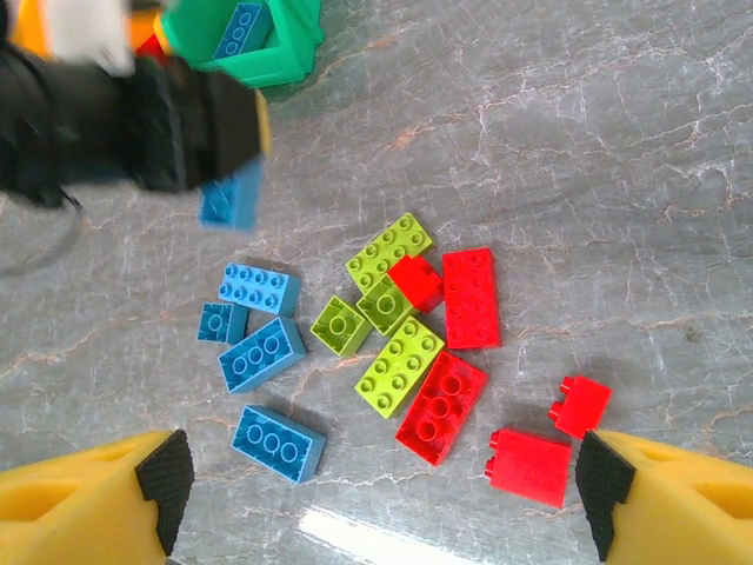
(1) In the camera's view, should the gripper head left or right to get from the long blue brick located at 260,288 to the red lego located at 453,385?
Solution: right
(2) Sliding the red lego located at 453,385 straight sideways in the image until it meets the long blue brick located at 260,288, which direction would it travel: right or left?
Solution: left
